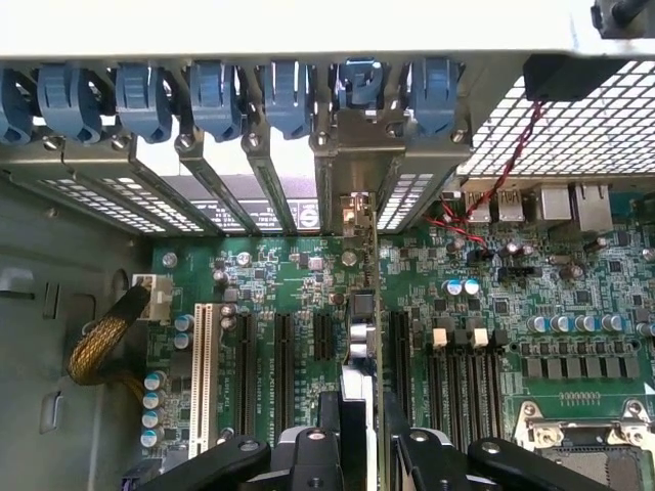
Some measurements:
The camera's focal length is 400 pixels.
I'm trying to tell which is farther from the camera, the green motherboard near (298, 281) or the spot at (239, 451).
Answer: The green motherboard near (298, 281).
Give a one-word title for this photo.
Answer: Electronics
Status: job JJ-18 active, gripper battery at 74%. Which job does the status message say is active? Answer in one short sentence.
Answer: The active job is JJ-18.
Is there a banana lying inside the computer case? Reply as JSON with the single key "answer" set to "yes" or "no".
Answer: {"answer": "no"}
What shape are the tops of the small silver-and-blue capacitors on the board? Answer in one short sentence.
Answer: The tops of the capacitors are round.
